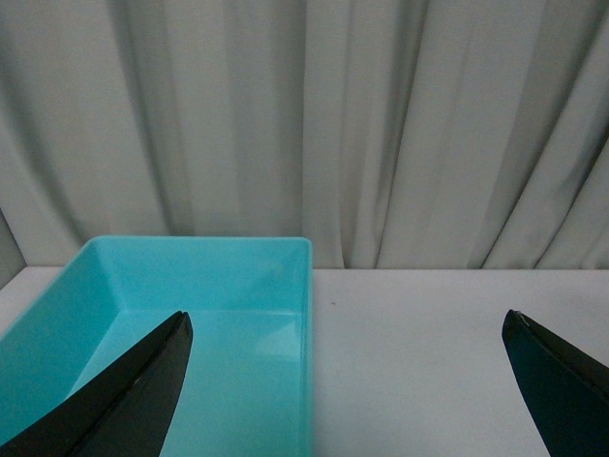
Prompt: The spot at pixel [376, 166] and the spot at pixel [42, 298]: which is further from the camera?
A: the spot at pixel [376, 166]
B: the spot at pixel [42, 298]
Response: A

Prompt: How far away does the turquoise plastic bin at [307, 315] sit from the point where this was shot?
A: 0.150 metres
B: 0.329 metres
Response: B

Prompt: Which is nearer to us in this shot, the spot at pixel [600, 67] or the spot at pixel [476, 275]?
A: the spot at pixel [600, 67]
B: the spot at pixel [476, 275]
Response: A

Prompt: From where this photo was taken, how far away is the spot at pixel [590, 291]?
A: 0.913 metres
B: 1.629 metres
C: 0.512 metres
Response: C

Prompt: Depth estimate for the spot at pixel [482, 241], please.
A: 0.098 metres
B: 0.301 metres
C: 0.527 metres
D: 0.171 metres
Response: C

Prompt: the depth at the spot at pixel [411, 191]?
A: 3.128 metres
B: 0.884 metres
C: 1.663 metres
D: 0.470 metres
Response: D

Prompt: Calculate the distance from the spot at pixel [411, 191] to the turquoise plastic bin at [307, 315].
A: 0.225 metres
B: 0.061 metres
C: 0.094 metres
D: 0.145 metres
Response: A

